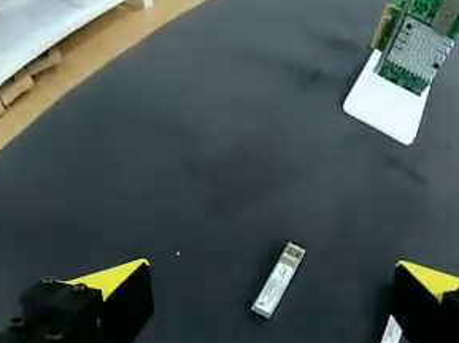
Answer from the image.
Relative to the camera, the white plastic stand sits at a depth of 0.34 meters.
